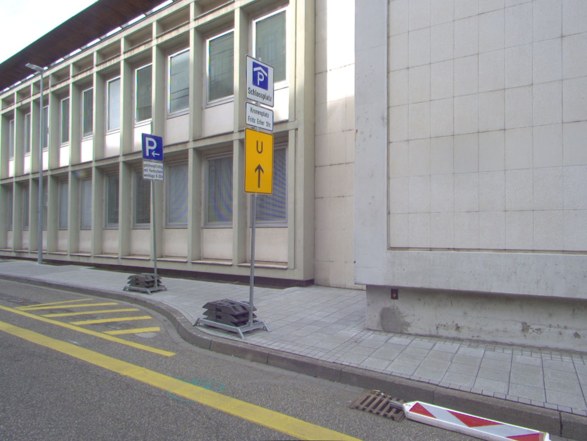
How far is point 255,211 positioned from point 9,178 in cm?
1704

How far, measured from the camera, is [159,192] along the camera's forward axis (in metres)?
12.7

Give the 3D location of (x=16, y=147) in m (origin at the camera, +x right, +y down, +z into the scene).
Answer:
(-14.49, -3.68, 19.31)

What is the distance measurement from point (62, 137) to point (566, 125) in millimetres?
19514

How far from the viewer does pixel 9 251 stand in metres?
19.5

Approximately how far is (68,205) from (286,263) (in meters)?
12.6

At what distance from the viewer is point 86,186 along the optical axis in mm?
16062

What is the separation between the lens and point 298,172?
9252 millimetres

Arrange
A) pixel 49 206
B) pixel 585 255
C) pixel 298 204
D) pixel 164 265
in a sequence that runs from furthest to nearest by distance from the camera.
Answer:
pixel 49 206
pixel 164 265
pixel 298 204
pixel 585 255

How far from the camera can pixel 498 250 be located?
15.0ft

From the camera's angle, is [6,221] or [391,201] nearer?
[391,201]

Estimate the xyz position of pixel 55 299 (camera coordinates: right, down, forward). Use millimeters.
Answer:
(-5636, 1796, 8645)

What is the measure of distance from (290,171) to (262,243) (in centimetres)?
221

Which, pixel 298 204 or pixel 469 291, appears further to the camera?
pixel 298 204

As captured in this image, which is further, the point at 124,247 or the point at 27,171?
the point at 27,171

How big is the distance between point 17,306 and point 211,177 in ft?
19.9

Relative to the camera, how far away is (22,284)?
1115 cm

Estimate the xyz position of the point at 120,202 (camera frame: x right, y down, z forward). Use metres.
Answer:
(-7.48, -0.75, 15.79)

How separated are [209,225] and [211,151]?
2.27 m

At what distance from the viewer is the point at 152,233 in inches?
497

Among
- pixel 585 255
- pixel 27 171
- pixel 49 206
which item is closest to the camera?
pixel 585 255

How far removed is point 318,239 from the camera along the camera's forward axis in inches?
373

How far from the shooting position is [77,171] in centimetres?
1606
